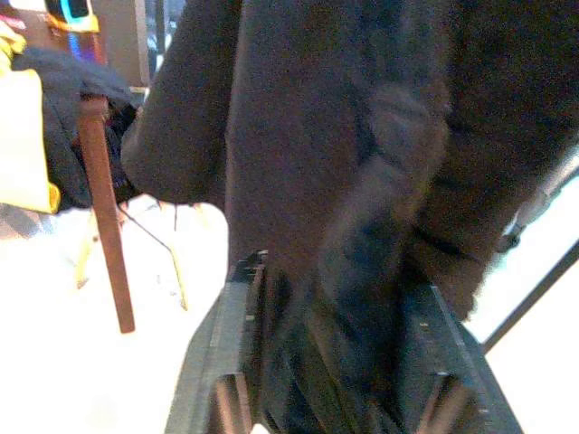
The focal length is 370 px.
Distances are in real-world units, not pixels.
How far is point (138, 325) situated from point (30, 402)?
0.284 meters

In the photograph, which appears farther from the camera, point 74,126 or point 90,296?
point 90,296

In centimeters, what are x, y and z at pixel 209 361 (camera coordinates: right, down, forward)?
(-1.5, 2.8, 6.9)

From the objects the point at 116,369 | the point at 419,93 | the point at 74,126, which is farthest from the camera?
the point at 116,369

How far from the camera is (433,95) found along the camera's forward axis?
6.8cm

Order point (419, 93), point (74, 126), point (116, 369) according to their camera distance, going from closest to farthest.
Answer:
point (419, 93)
point (74, 126)
point (116, 369)

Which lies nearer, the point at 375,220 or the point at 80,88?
the point at 375,220

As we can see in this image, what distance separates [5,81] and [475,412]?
2.428 ft

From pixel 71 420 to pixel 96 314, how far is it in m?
0.286

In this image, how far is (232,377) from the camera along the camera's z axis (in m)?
0.067

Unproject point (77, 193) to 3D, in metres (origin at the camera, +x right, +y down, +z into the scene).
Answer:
(-0.400, -0.037, 0.682)

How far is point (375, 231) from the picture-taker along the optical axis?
7.2 cm

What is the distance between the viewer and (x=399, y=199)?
70 mm

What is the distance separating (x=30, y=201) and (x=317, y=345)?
69.2 centimetres

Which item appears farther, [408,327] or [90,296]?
[90,296]

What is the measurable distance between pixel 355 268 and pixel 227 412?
3.7 centimetres

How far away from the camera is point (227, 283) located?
8.6 cm

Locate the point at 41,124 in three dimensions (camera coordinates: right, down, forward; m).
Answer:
(-0.398, -0.142, 0.579)

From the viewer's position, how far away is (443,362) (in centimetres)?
6.8

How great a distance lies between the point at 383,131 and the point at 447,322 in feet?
0.135

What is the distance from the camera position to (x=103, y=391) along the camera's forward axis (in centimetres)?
88.5

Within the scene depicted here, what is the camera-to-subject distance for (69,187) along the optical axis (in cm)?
66.1

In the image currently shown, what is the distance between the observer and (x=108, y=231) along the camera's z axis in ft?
2.634
